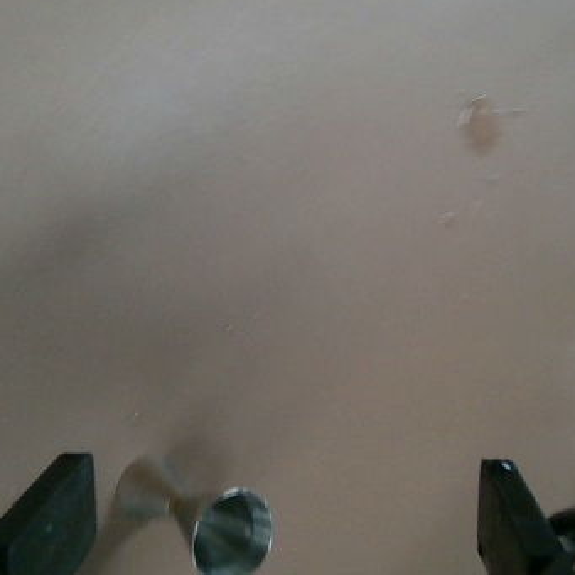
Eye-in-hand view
1. How far apart are the fingertips and the metal jigger (mm)?
Around 216mm.
